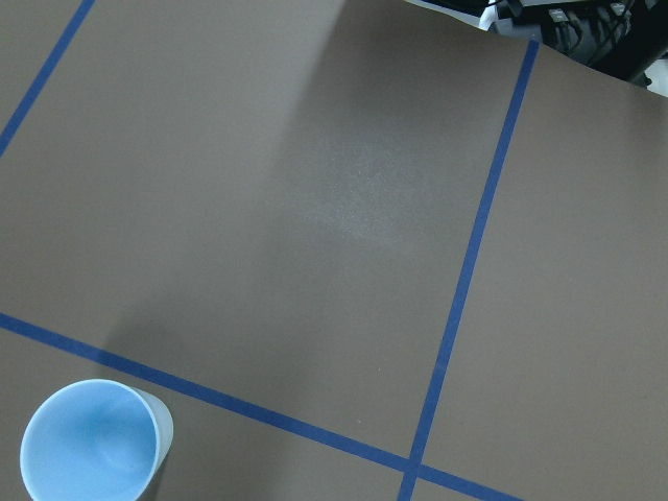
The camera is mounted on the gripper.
<question>What distance separates the spot at pixel x=501, y=483 from the spot at pixel x=50, y=246? (in cm) Digits only.</question>
<answer>39.6</answer>
<question>What distance is the spot at pixel x=137, y=295 from the camera at? (in cm) Digits only.</question>
<answer>37.6</answer>
<question>Which of the spot at pixel x=50, y=246 and the spot at pixel x=260, y=24 is the camera farther from?</question>
<answer>spot at pixel x=260, y=24</answer>
